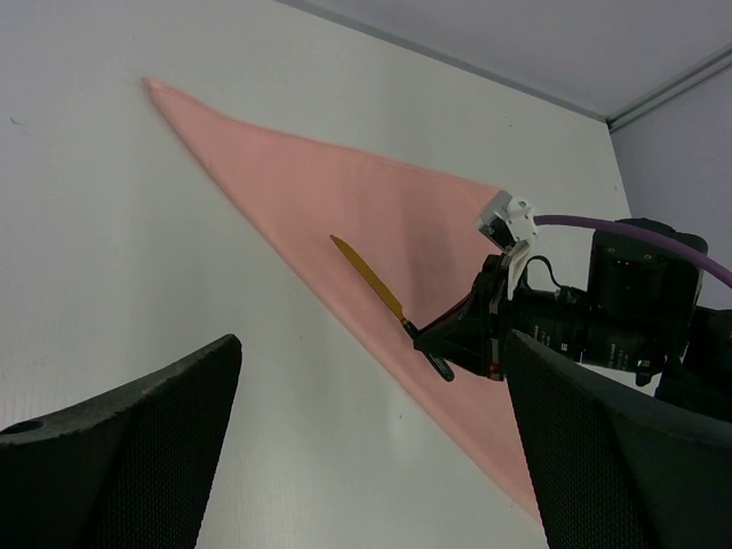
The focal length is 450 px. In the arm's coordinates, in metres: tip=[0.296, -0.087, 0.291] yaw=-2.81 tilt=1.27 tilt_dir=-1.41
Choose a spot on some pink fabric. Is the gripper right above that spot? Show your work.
Pink fabric: pixel (301, 189)
Spot straight below the gripper: (207, 396)
Offset right in the image ≈ 0.071 m
Offset up in the image ≈ 0.218 m
Image right, in the arm's axes = (cos(yaw), sin(yaw)) = (cos(-2.81), sin(-2.81)) = (-0.946, -0.326)
Image up, in the arm's axes = (-sin(yaw), cos(yaw)) = (0.326, -0.946)
Move = offset right × image right + offset up × image up = 0.071 × (-0.946, -0.326) + 0.218 × (0.326, -0.946) = (0.004, -0.229) m
Goal = tip + move = (0.296, -0.087) + (0.004, -0.229) = (0.300, -0.316) m
Length of the move = √(0.004² + (-0.229)²) = 0.229 m
Lined up (within 0.02 m)? 0.229 ≥ 0.02, so no
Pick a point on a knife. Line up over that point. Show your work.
Knife: pixel (384, 294)
Spot straight below the gripper: (207, 396)
Offset right in the image ≈ 0.169 m
Offset up in the image ≈ 0.113 m
Image right, in the arm's axes = (cos(yaw), sin(yaw)) = (cos(-2.81), sin(-2.81)) = (-0.946, -0.326)
Image up, in the arm's axes = (-sin(yaw), cos(yaw)) = (0.326, -0.946)
Move = offset right × image right + offset up × image up = 0.169 × (-0.946, -0.326) + 0.113 × (0.326, -0.946) = (-0.123, -0.162) m
Goal = tip + move = (0.296, -0.087) + (-0.123, -0.162) = (0.173, -0.249) m
Length of the move = √((-0.123)² + (-0.162)²) = 0.203 m
Lined up before the move (within 0.02 m)? 0.203 ≥ 0.02, so no
